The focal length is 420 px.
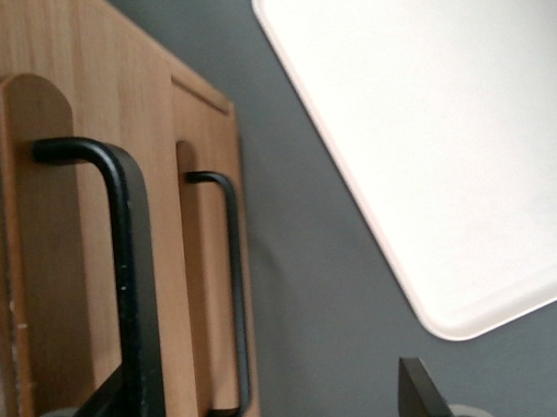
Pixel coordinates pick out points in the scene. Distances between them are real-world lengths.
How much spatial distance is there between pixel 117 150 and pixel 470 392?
36.9cm

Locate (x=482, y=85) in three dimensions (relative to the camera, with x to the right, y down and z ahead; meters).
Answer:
(0.178, -0.107, 0.362)

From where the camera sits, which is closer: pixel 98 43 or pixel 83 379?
pixel 83 379

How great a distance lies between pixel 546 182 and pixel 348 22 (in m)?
0.225

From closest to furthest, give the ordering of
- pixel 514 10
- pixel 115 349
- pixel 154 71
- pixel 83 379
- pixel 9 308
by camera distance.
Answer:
pixel 9 308, pixel 83 379, pixel 115 349, pixel 154 71, pixel 514 10

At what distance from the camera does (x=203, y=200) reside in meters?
0.301

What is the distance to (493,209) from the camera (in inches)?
14.19

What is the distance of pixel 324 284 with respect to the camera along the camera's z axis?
39.9 cm

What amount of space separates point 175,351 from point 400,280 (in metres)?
0.222

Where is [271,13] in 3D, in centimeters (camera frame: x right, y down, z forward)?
(-0.6, -18.4, 40.1)

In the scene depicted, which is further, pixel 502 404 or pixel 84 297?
pixel 502 404

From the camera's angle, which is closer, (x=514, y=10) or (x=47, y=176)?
(x=47, y=176)

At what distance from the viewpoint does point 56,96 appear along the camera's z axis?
0.167 meters

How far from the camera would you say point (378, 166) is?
0.383 m

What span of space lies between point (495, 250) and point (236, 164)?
245 mm

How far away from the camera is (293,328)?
406mm

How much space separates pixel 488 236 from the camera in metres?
0.362

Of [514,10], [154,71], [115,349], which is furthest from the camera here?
[514,10]

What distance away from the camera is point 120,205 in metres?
0.138

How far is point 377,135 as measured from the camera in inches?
15.05

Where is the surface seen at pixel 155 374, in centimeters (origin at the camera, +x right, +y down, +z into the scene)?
(-3.9, 5.3, 13.5)

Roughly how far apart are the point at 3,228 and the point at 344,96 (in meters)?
0.310

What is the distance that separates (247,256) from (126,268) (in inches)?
11.24
